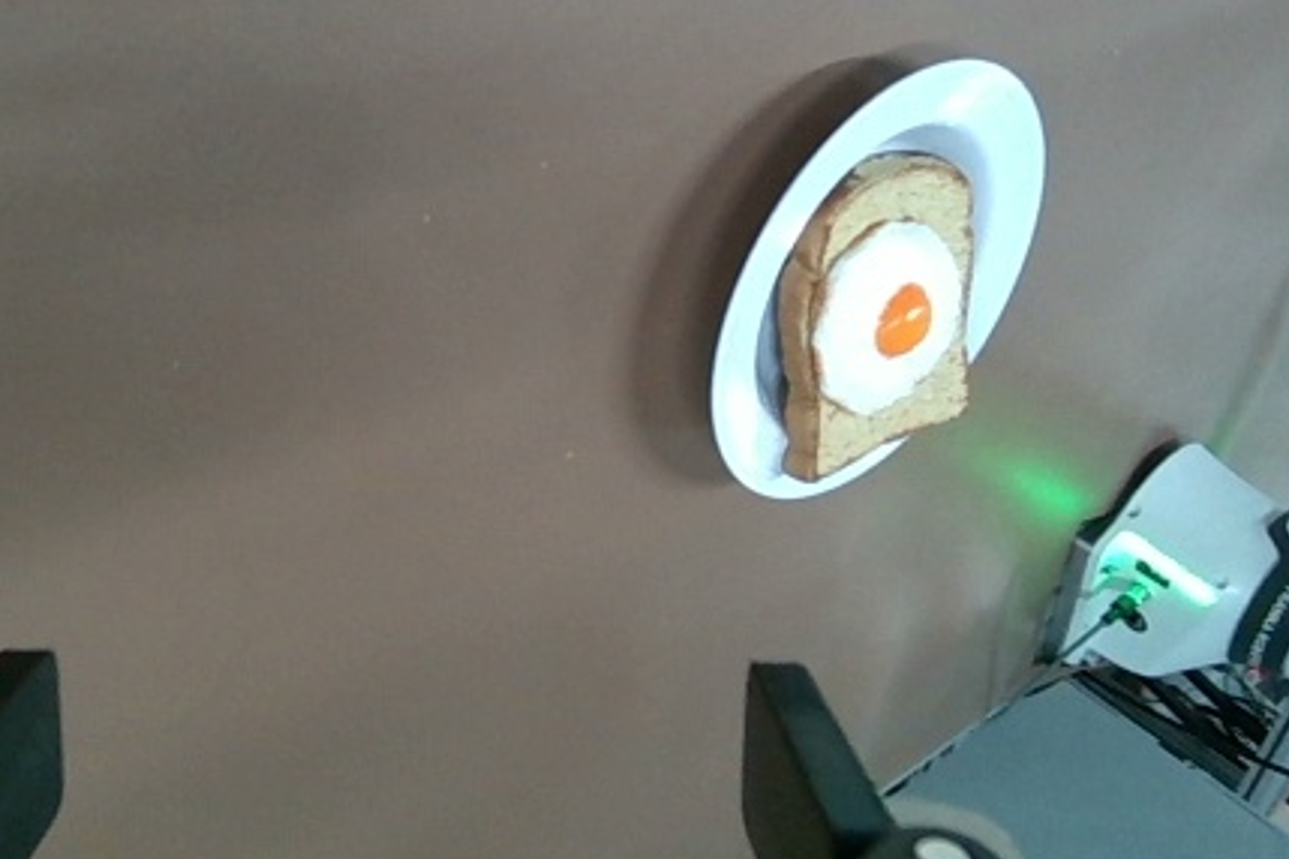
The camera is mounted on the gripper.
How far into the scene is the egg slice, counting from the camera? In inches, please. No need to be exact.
20 inches.

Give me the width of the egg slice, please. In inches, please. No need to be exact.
3 inches.

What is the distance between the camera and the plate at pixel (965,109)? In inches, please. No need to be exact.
20 inches.

